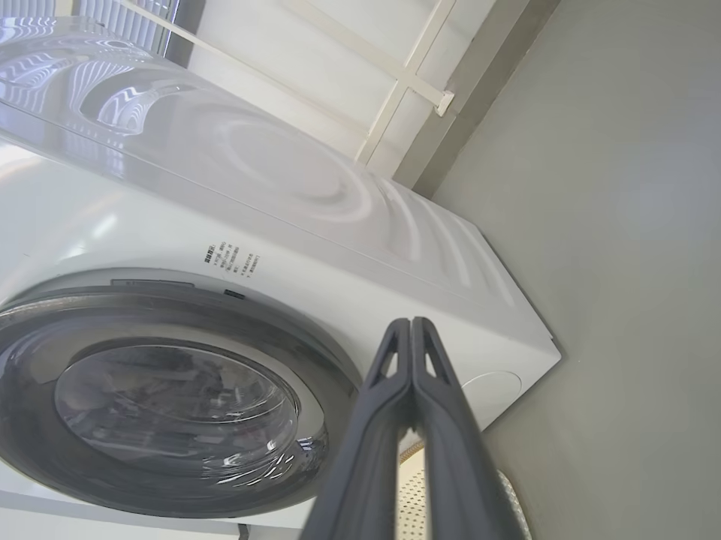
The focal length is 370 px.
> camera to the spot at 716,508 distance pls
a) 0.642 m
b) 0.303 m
b)
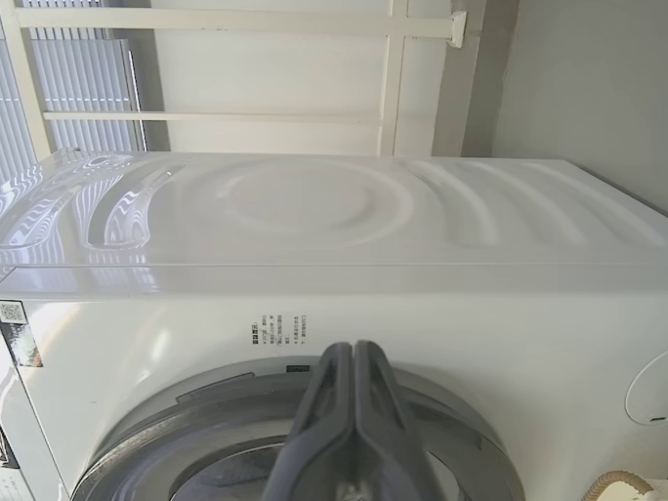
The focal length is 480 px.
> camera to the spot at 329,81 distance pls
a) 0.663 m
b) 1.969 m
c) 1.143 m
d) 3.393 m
c)
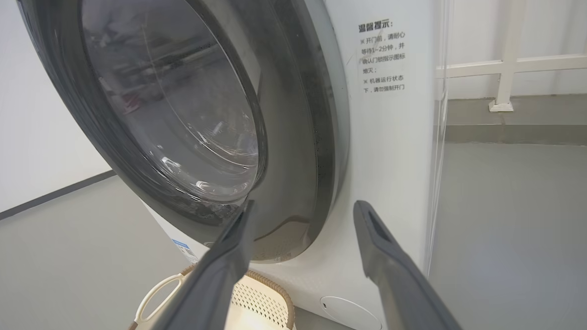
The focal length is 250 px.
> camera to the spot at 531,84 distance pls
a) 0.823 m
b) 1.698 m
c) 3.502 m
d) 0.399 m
a)
